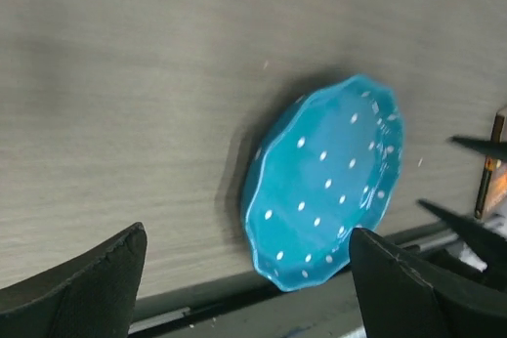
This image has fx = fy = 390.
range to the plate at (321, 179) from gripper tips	8.1 in
